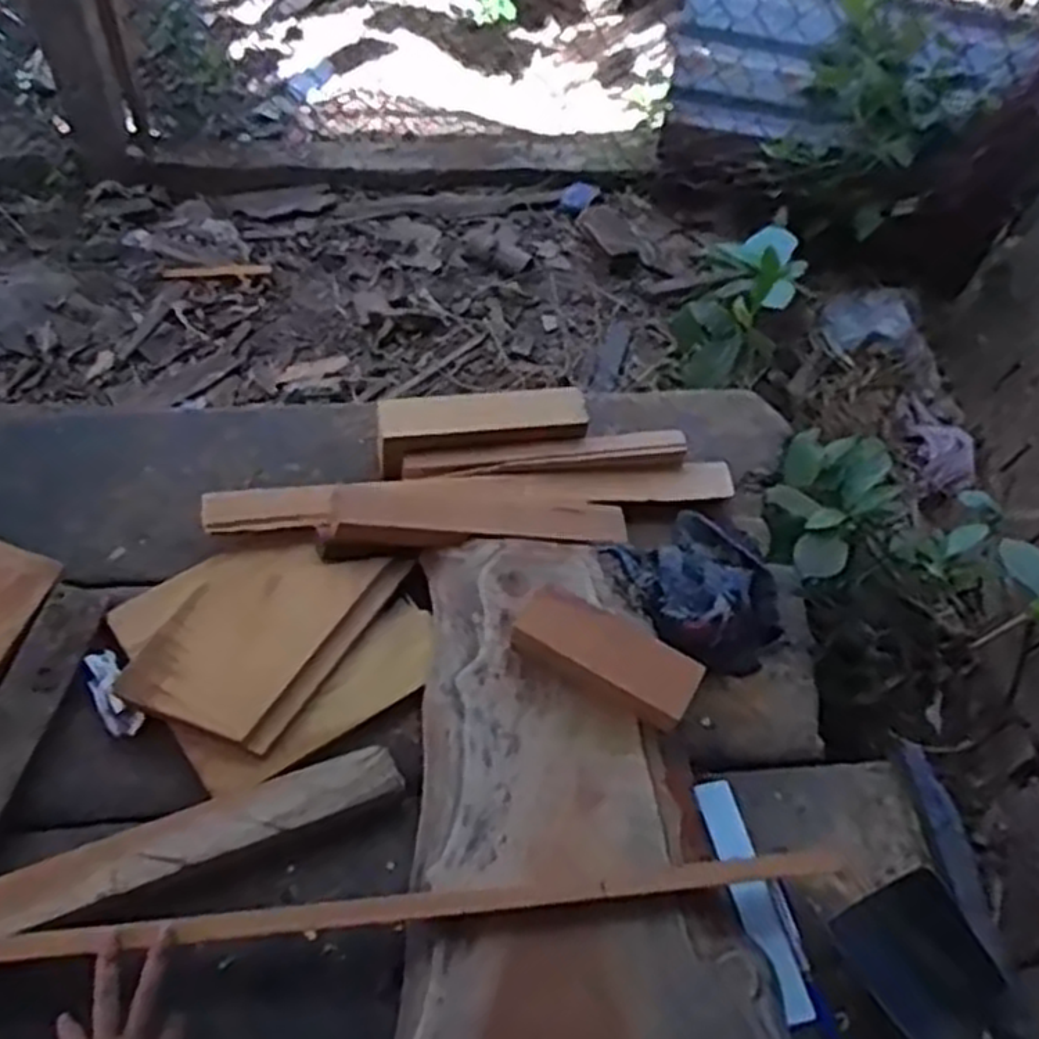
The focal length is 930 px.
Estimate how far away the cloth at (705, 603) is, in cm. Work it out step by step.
Edges: (674, 525), (759, 668)
Actual size ≈ 15.9 cm
Size in pixels = √((759 - 674)² + (668 - 525)²) = 166 px
Depth = focal length · actual size / size in pixels = 930 · 15.9 / 166 = 89.1 cm
